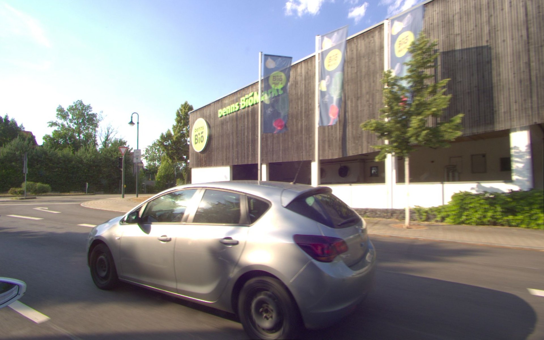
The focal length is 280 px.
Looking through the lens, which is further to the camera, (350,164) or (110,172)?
(110,172)

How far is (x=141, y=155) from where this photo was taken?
893 inches

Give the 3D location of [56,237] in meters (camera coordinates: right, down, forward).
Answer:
(-5.70, 1.57, 7.36)

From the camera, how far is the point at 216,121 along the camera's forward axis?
2455 centimetres

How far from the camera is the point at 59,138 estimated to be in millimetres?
59565

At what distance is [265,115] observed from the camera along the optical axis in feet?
47.5

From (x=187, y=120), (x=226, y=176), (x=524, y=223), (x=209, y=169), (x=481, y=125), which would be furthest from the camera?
(x=187, y=120)

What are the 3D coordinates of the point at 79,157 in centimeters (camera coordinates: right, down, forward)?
(-2733, -244, 3940)

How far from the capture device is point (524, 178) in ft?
31.4

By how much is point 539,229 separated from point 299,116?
1201cm

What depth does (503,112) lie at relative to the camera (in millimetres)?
9886

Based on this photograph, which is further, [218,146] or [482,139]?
[218,146]

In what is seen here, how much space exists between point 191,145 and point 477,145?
76.6ft

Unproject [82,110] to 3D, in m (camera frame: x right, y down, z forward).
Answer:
(-40.87, -13.27, 59.85)

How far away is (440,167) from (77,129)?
68401 millimetres

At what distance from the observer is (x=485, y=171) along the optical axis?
15.4 metres

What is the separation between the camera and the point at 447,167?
1662 cm

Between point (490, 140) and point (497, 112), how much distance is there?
21.4 feet

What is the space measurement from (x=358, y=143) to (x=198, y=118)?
1775 cm

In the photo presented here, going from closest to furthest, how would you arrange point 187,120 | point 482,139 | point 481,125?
point 481,125
point 482,139
point 187,120

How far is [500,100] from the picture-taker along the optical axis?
32.7 feet

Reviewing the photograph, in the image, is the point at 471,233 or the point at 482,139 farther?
the point at 482,139

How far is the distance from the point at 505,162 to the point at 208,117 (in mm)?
21747
